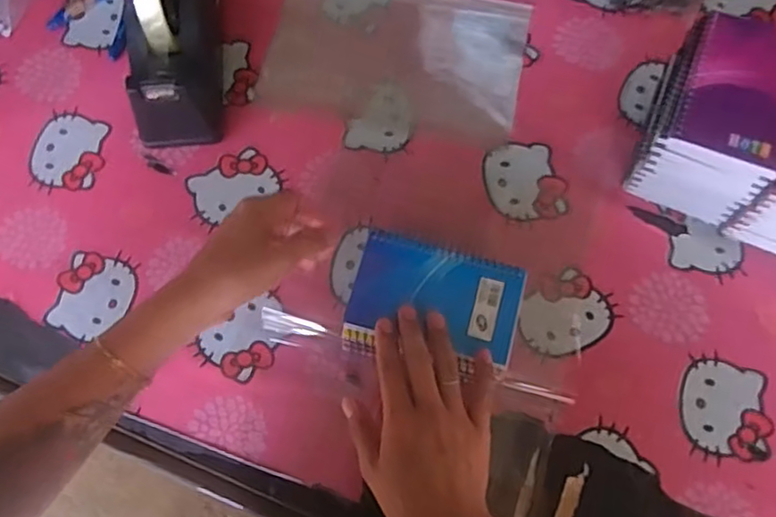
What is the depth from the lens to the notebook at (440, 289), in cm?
50.6
